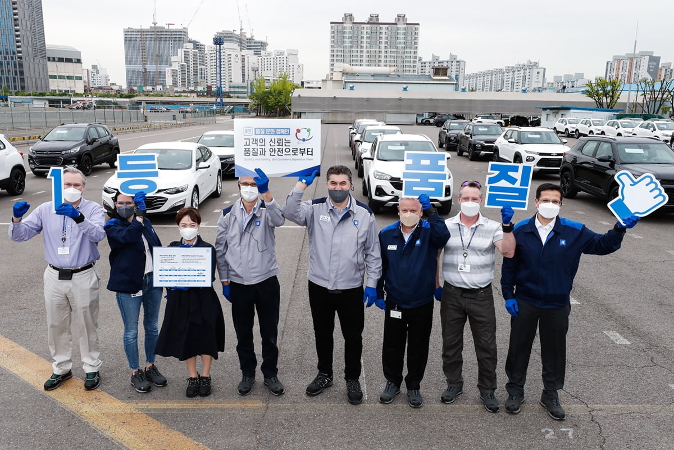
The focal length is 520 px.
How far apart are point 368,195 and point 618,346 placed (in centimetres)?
842

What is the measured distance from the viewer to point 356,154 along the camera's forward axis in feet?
72.0

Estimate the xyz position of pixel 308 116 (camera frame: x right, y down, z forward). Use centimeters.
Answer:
(-417, -1598, 7656)

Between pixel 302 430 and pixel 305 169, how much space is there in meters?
2.23

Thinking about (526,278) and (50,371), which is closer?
(526,278)

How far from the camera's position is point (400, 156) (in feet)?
44.6

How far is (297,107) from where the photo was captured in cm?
7638

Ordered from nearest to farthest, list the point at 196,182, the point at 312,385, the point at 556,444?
1. the point at 556,444
2. the point at 312,385
3. the point at 196,182

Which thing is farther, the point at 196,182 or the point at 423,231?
the point at 196,182

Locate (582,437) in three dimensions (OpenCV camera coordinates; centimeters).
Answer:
(188, 162, 398)

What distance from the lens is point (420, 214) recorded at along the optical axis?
4309mm

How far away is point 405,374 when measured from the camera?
497 cm

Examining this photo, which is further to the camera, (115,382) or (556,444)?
(115,382)

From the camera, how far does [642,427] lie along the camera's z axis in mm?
4102

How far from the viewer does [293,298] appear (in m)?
7.05

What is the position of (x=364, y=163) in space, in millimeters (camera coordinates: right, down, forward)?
(745, -1681, 14234)

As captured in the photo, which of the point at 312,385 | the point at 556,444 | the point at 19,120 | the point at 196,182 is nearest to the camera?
the point at 556,444

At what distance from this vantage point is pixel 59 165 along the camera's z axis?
18.3 m

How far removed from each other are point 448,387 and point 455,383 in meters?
0.08

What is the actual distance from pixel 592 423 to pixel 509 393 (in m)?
0.66

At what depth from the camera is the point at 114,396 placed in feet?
14.9

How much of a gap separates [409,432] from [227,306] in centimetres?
345

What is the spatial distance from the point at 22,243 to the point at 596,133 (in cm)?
3885
